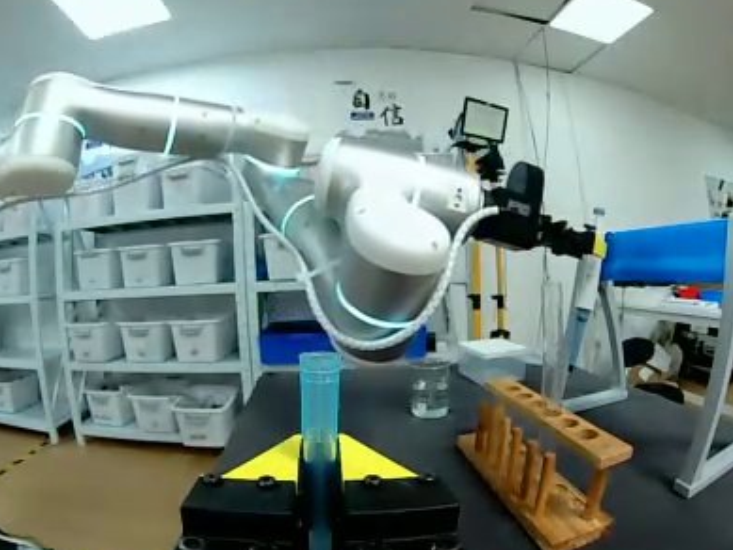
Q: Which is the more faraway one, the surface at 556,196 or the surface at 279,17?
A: surface at 556,196
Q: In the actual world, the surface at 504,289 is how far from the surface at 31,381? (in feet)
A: 10.9
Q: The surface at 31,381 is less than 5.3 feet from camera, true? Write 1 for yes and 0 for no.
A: 0
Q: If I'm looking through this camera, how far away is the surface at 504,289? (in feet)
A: 7.4
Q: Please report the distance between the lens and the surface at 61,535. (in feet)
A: 3.2
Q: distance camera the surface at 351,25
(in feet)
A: 7.5
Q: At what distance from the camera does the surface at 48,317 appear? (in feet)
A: 7.3
